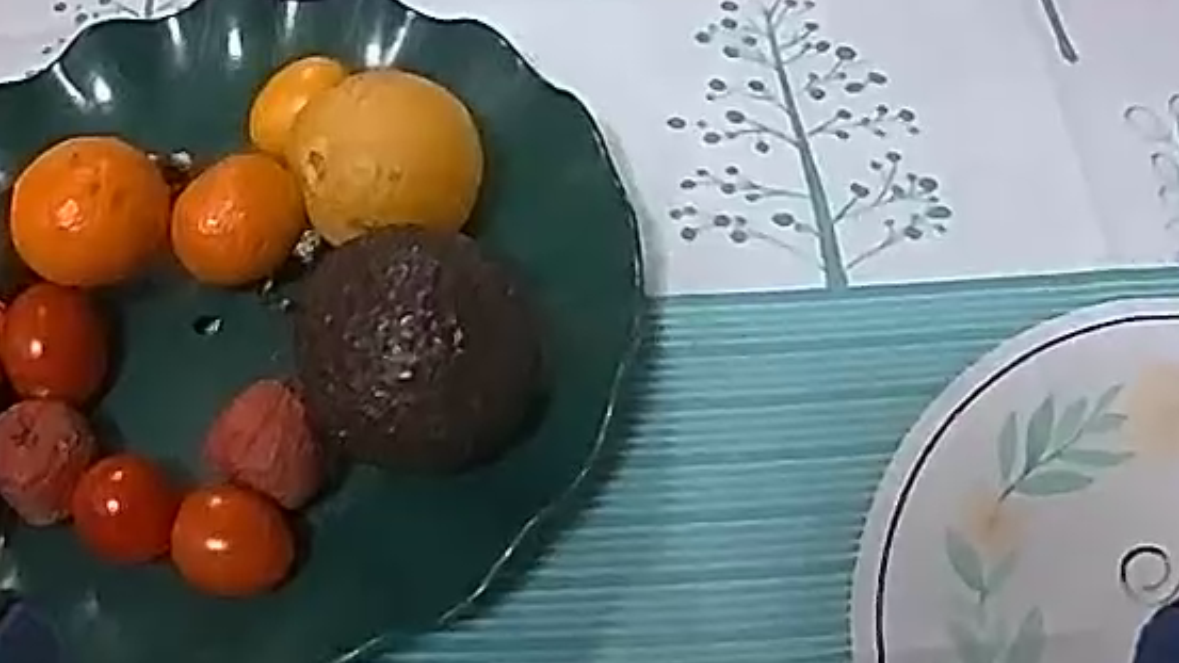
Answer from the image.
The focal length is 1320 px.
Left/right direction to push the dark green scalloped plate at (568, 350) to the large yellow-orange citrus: left.
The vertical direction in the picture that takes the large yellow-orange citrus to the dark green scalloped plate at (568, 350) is down.
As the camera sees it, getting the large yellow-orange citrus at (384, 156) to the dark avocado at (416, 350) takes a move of 1.4 centimetres right, 4.8 centimetres down and 4.5 centimetres back.
